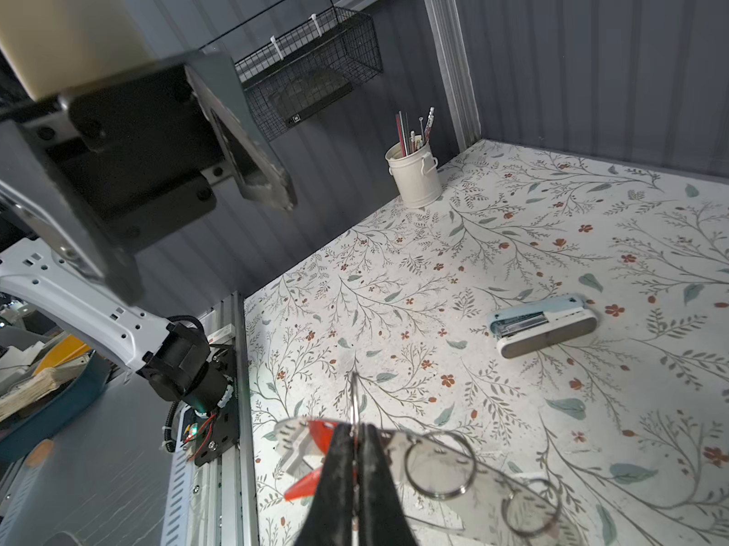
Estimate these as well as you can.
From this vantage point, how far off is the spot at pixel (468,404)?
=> I'd say 0.351m.
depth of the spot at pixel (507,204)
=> It's 0.562m away.
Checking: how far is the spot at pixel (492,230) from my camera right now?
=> Estimated at 0.534m.
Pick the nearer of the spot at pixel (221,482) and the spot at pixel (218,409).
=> The nearer one is the spot at pixel (221,482).
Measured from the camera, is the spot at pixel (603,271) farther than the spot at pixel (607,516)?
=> yep
